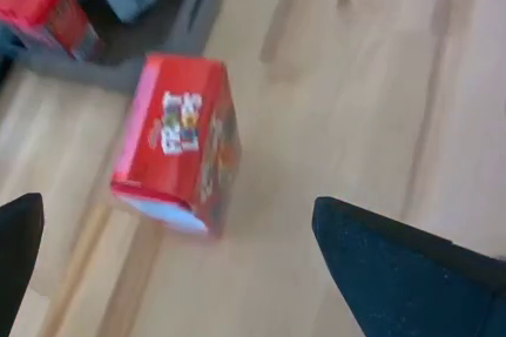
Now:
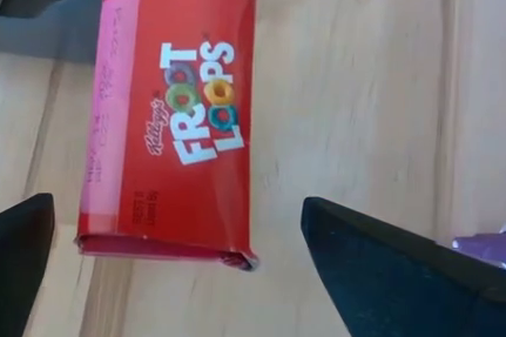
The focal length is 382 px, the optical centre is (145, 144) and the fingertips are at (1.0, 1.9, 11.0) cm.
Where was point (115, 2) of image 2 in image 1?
[148, 70]
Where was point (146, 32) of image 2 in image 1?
[163, 89]
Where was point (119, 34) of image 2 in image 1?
[146, 87]
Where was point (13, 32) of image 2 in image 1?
[103, 76]
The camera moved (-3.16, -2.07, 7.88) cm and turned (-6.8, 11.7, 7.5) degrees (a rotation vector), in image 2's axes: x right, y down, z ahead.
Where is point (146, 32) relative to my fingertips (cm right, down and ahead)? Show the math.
Same point in image 1: (163, 89)
Lens distortion: small
Without the rotation = (163, 89) rotated by (6.8, -11.7, -7.5) degrees = (73, 44)
Disparity in x = 73 - 146 = -73 px
Pixels from centre = 73 - 145 = -72 px
Depth = (focal length × move right - pixels from centre × move ahead) / disparity = (382 × (-3.16) - (-72) × 7.88) / (-73) = (-1207.12 - (-567.36)) / (-73) = -639.76 / (-73) = 8.8 cm
Right of the camera = (x - centre x) × depth / focal length = (146 - 145) × 8.8 / 382 = 0.0 cm
Down from the camera = (y - centre y) × depth / focal length = (32 - 144) × 8.8 / 382 = -2.6 cm
From the fingertips = (right, down, depth) - fingertips = (0.0, -2.6, 8.8) - (1.0, 1.9, 11.0) = (-1.0, -4.5, -2.2) cm
Between the fingers? no
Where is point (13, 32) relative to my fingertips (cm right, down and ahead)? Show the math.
Same point in image 1: (103, 76)
Lens distortion: small
Without the rotation = (103, 76) rotated by (6.8, -11.7, -7.5) degrees = (6, 35)
Disparity in x = 6 - 13 = -7 px, too small to triangulate
Estimated depth ≈ 19.2 cm
Right of the camera = (x - centre x) × depth / focal length = (13 - 145) × 19.2 / 382 = -6.6 cm
Down from the camera = (y - centre y) × depth / focal length = (32 - 144) × 19.2 / 382 = -5.6 cm
From the fingertips = (right, down, depth) - fingertips = (-6.6, -5.6, 19.2) - (1.0, 1.9, 11.0) = (-7.6, -7.5, 8.2) cm
Between the fingers? no
